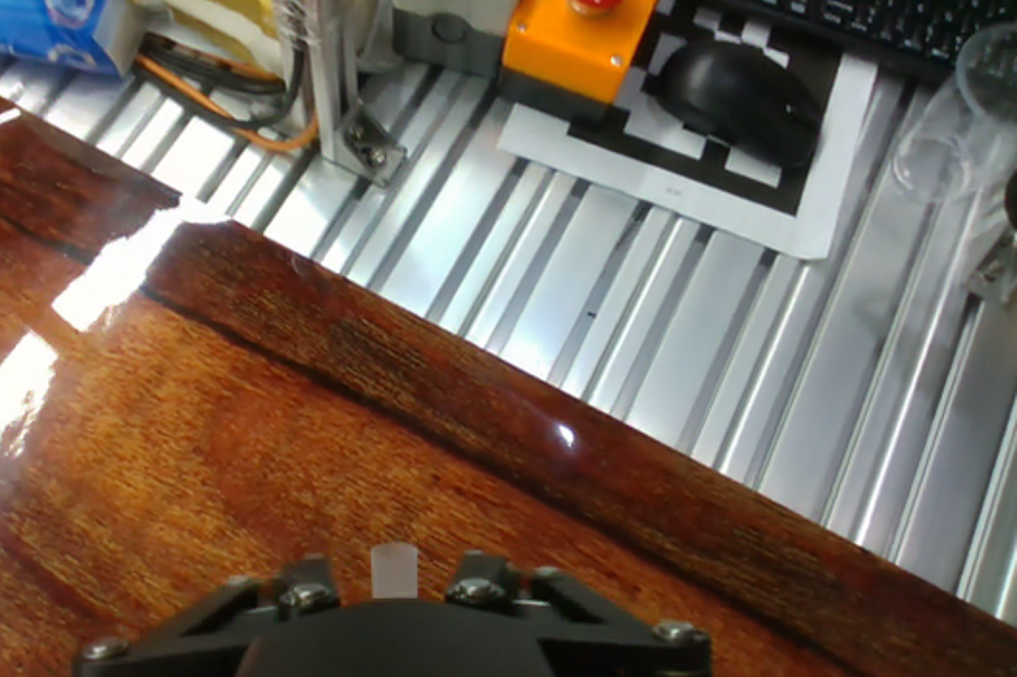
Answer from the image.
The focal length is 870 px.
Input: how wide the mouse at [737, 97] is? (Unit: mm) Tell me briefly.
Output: The breadth of the mouse at [737, 97] is about 57 mm.
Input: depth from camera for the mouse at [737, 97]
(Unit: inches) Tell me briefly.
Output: From where the picture was taken, the mouse at [737, 97] is about 20.9 in away.
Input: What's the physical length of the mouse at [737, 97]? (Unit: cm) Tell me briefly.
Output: Taking its longest dimension, the mouse at [737, 97] measures about 10.2 cm.
